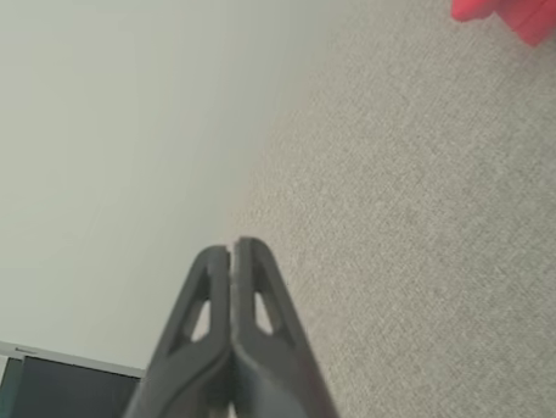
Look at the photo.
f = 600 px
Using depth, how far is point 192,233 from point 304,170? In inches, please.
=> It's about 24 inches.
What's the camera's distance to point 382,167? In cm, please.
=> Approximately 28 centimetres.
